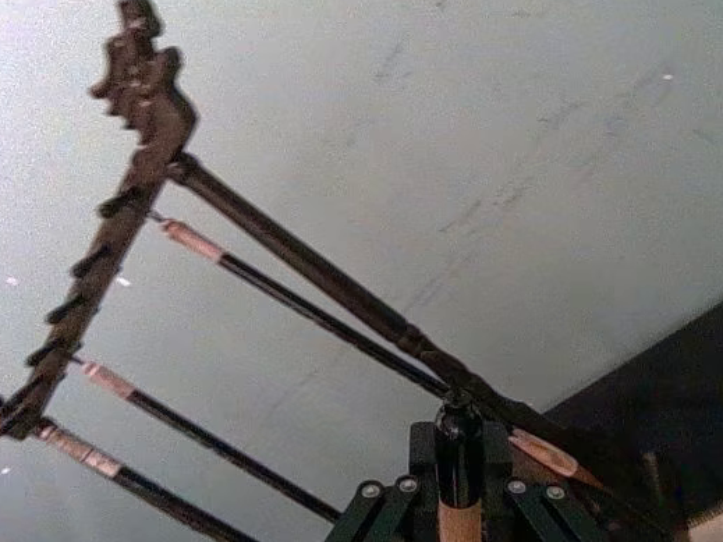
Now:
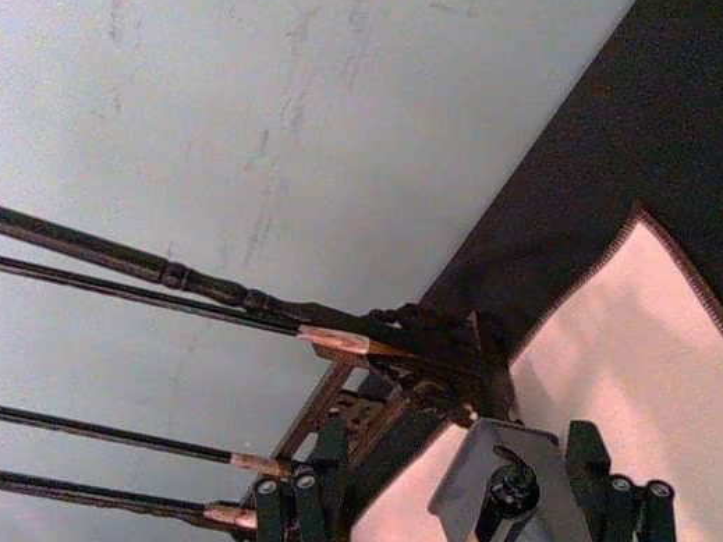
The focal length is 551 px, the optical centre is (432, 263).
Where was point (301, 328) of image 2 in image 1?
[515, 430]
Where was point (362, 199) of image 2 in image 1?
[541, 292]
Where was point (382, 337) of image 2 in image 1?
[583, 461]
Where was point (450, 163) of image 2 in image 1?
[644, 283]
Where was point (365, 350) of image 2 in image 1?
[570, 473]
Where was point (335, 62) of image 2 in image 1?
[576, 157]
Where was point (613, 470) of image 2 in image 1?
out of view
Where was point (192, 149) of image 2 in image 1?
[400, 199]
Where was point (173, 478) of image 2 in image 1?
[223, 501]
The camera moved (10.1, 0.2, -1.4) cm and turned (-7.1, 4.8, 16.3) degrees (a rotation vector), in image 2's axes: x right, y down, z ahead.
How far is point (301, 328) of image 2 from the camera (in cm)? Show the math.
In image 1: (515, 430)
Lens distortion: small
Without the rotation = (515, 430) rotated by (7.1, -4.8, -16.3) degrees = (500, 335)
Disparity in x = 500 - 301 = 199 px
Pixels from centre = 500 - 432 = 68 px
Depth = (focal length * move right - pixels from centre * move ahead) / disparity = (551 * 10.1 - 68 * (-1.4)) / 199 = (5565.1 - (-95.2)) / 199 = 5660.3 / 199 = 28.4 cm
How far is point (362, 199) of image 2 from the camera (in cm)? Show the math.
In image 1: (541, 292)
Lens distortion: small
Without the rotation = (541, 292) rotated by (7.1, -4.8, -16.3) degrees = (489, 200)
Disparity in x = 489 - 362 = 127 px
Pixels from centre = 489 - 432 = 57 px
Depth = (focal length * move right - pixels from centre * move ahead) / disparity = (551 * 10.1 - 57 * (-1.4)) / 127 = (5565.1 - (-79.8)) / 127 = 5644.9 / 127 = 44.4 cm
